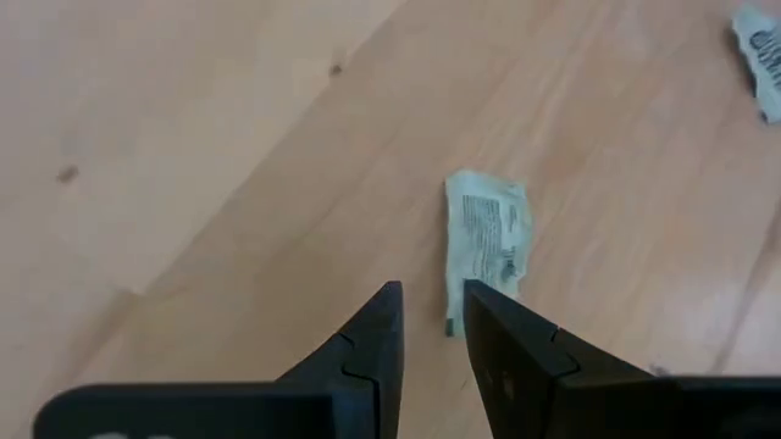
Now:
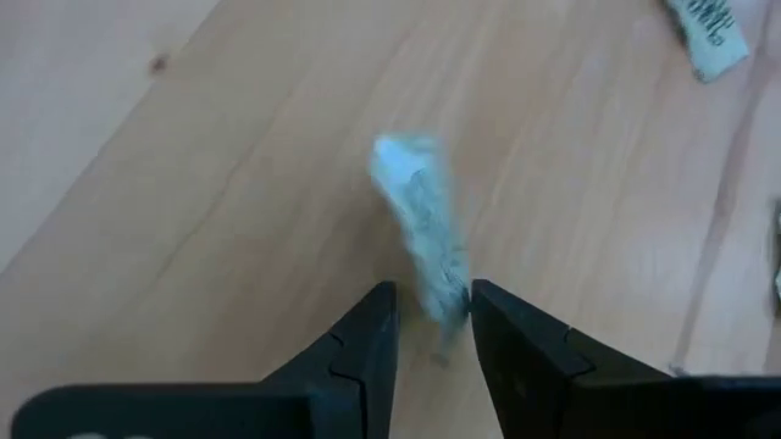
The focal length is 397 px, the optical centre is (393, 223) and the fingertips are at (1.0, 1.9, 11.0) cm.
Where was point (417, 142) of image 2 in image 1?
[496, 176]
